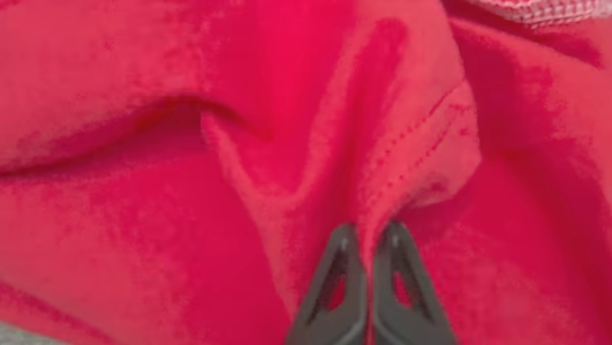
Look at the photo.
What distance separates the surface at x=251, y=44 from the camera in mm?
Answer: approximately 129 mm
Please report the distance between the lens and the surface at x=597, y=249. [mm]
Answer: approximately 124 mm
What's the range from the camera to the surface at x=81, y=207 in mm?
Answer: approximately 134 mm
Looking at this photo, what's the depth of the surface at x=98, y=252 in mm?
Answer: approximately 131 mm
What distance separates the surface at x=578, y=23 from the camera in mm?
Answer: approximately 139 mm
